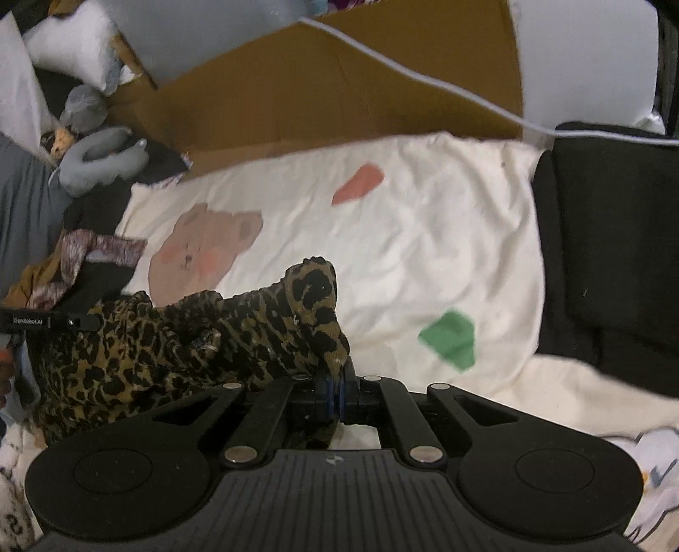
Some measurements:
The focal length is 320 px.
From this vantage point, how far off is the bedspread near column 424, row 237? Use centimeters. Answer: Somewhere near 30.3 centimeters.
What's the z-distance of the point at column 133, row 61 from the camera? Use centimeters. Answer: Estimated at 52.6 centimeters.
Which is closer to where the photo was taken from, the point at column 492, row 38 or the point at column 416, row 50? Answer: The point at column 492, row 38, it seems.
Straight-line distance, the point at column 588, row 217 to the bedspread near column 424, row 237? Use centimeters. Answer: Looks like 16.4 centimeters.
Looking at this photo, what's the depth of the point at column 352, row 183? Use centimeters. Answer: Looks like 39.1 centimeters.
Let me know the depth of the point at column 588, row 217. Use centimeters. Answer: About 20.7 centimeters from the camera.
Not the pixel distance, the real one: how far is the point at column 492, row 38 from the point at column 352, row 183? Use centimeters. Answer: Around 26.1 centimeters.
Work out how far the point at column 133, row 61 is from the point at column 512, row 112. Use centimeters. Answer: They're about 86.7 centimeters apart.
